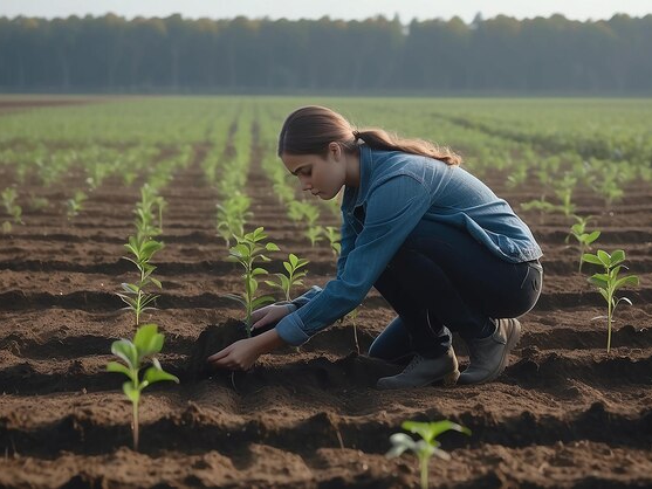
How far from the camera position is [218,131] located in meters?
24.6

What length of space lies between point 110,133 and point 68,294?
58.4ft

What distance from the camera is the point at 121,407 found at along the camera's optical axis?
3.47m

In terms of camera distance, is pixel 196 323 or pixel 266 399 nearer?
pixel 266 399

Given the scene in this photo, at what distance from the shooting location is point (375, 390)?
3899 millimetres

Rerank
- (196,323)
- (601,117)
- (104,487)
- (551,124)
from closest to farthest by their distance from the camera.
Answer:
(104,487), (196,323), (551,124), (601,117)

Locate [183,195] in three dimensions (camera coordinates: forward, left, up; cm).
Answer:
(1094, 170, 58)

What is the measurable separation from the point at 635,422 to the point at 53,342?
9.37 ft

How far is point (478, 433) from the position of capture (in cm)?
326

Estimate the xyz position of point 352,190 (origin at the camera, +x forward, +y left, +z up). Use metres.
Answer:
(3.85, -0.11, 0.23)

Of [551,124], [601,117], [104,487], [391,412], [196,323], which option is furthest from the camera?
[601,117]

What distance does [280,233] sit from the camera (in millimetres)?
8054

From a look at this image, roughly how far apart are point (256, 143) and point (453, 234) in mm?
17695

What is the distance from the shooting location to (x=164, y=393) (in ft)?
12.6

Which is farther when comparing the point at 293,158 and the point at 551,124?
the point at 551,124

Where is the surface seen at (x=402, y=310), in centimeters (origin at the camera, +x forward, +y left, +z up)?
(389, -32, -28)

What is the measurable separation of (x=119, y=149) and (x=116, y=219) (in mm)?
10247

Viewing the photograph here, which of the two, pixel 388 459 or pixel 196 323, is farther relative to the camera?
pixel 196 323

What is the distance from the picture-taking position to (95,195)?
10.7 m

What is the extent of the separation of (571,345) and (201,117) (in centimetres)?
3116

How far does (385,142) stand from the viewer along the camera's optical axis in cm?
380

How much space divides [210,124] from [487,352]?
2593 centimetres

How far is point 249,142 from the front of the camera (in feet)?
68.9
